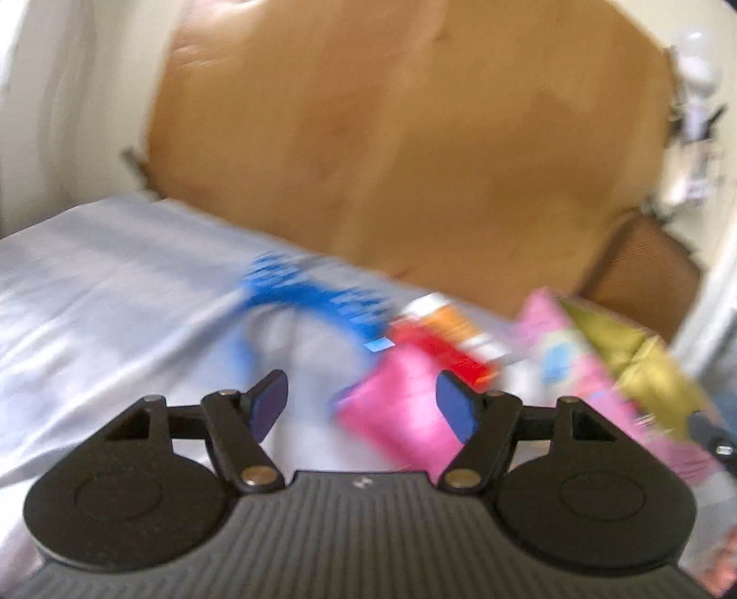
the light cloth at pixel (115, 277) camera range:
27 cm
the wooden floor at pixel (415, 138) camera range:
37 cm
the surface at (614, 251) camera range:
43 cm
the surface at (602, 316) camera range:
46 cm
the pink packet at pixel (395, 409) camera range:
21 cm
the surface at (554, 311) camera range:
38 cm
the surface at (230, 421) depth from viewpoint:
8 cm
